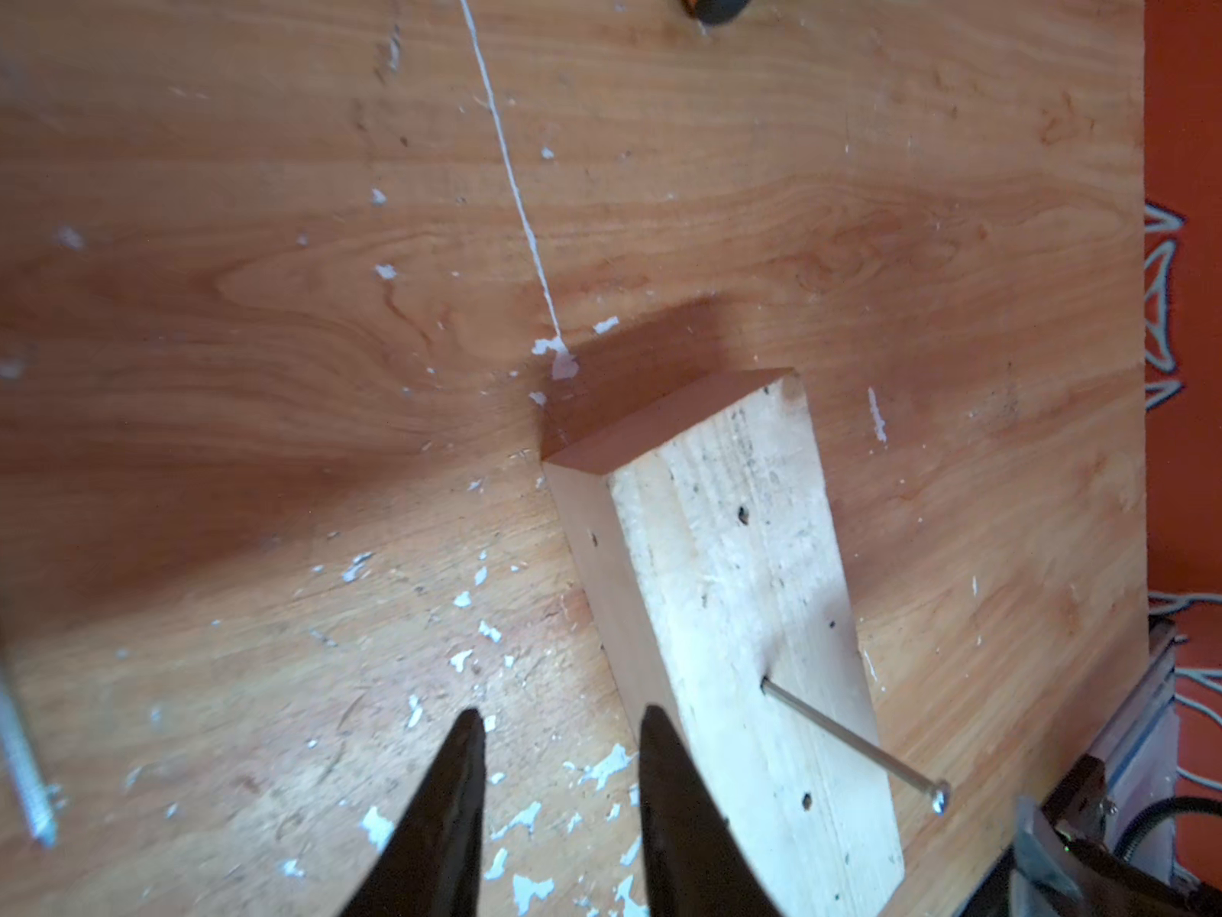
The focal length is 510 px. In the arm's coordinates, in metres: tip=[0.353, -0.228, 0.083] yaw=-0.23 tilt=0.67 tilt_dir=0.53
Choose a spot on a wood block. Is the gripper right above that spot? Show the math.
Wood block: pixel (693, 498)
Where the gripper would land: (450, 620)
Error right in the image ≈ 0.057 m
Error up in the image ≈ 0.035 m
Image right, in the arm's axes = (cos(yaw), sin(yaw)) = (cos(-0.23), sin(-0.23)) = (0.974, -0.228)
Image up, in the arm's axes = (-sin(yaw), cos(yaw)) = (0.228, 0.974)
Move = error right × image right + error up × image up = 0.057 × (0.974, -0.228) + 0.035 × (0.228, 0.974) = (0.063, 0.021) m
New position = tip + move = (0.353, -0.228) + (0.063, 0.021) = (0.416, -0.207) m
Distance to move = √(0.063² + 0.021²) = 0.066 m
Lined up (within 0.02 m)? 0.066 ≥ 0.02, so no
